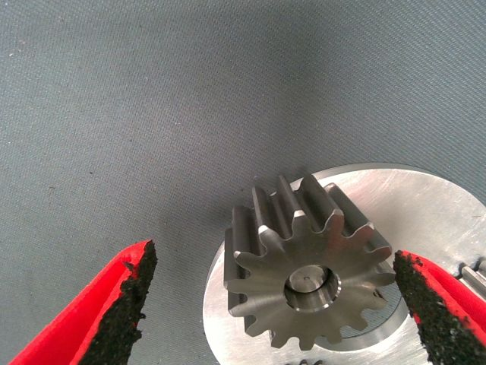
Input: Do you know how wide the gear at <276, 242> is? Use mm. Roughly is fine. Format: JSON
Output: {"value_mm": 45}
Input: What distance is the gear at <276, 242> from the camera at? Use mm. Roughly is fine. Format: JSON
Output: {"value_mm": 77}
